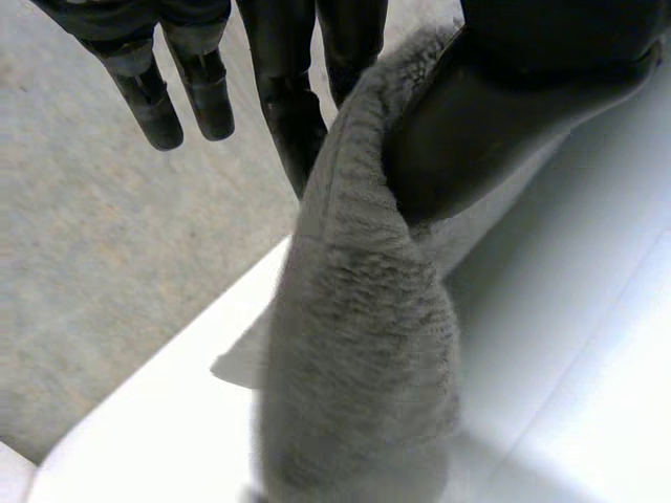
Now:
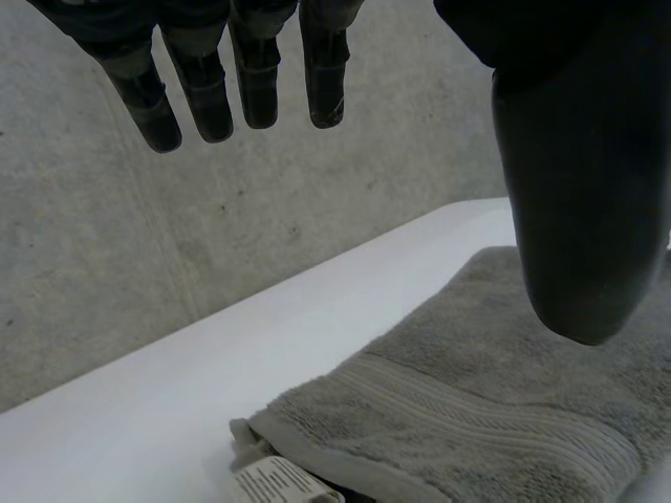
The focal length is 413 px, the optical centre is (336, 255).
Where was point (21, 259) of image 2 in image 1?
[181, 183]
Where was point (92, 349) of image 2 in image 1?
[255, 243]
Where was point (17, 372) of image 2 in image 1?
[211, 271]
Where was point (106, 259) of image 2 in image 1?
[239, 167]
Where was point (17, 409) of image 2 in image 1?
[222, 296]
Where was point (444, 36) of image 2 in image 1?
out of view
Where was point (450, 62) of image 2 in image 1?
out of view
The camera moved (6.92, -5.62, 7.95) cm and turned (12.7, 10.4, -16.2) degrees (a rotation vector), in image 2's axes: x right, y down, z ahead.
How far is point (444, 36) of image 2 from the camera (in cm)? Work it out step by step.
Same point in image 1: out of view, so can't triangulate
Depth ≈ 95.7 cm
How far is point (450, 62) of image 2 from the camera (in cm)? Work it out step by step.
Same point in image 1: out of view, so can't triangulate
Depth ≈ 97.3 cm
